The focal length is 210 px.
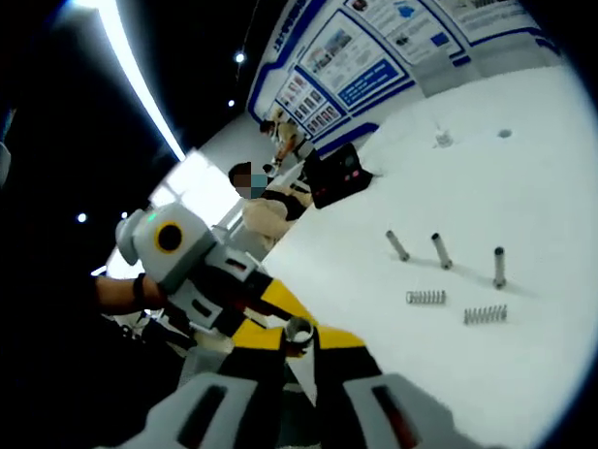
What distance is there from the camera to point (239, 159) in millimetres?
4330

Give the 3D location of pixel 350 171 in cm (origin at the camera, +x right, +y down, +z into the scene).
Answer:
(15.3, -16.0, 58.2)

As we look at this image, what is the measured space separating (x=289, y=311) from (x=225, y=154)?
185.45 inches

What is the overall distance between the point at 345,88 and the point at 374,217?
2.55 meters

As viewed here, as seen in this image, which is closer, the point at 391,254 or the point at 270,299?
the point at 270,299

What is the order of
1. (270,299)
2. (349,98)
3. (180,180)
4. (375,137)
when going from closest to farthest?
(270,299) → (375,137) → (349,98) → (180,180)

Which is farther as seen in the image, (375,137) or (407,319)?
(375,137)

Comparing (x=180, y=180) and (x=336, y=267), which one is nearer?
(x=336, y=267)

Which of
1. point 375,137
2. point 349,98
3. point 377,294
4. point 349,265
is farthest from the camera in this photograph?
point 349,98

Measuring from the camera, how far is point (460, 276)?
18.4 cm

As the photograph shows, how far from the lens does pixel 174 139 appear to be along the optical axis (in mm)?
2696

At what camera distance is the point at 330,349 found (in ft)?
0.26

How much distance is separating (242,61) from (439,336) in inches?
158.29

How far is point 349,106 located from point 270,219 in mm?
2277

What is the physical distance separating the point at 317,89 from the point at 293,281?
294.9 cm

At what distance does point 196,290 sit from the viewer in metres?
0.16

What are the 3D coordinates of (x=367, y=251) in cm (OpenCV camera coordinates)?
(12.8, 5.0, 36.1)

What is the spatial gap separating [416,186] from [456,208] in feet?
0.45

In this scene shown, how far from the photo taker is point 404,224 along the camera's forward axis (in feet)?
1.10

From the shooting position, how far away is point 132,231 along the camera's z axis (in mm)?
139

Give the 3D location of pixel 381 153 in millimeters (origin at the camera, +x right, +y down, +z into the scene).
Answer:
(297, -259, 666)

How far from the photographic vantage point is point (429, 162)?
39.7 cm

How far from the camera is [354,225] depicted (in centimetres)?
46.2
